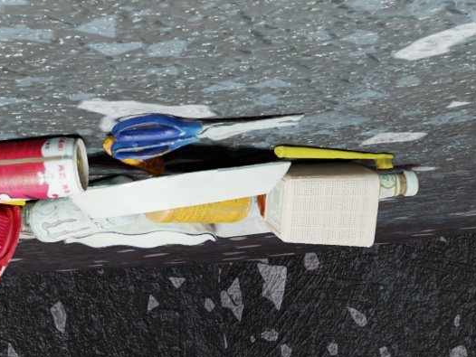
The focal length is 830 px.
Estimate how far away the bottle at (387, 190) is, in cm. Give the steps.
Edge pixels: (256, 202), (418, 181)
Real size across the line of sight ≈ 21.0 cm
Size in the image = √((418 - 256)² + (202 - 181)²) = 163 px
Distance from the camera = focal length × real size / size in the image = 830 × 21.0 / 163 = 106.9 cm
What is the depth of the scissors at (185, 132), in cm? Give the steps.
Edge pixels: (110, 152), (302, 114)
Real size across the line of sight ≈ 17.1 cm
Size in the image = √((302 - 110)² + (152 - 114)²) = 196 px
Distance from the camera = focal length × real size / size in the image = 830 × 17.1 / 196 = 72.4 cm
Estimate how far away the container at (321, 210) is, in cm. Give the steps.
Edge pixels: (263, 206), (378, 206)
Real size across the line of sight ≈ 13.6 cm
Size in the image = 378 - 263 = 115 px
Distance from the camera = focal length × real size / size in the image = 830 × 13.6 / 115 = 98.2 cm
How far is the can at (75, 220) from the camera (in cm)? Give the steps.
Edge pixels: (23, 214), (132, 181)
Real size across the line of sight ≈ 14.0 cm
Size in the image = √((132 - 23)² + (214 - 181)²) = 114 px
Distance from the camera = focal length × real size / size in the image = 830 × 14.0 / 114 = 101.9 cm
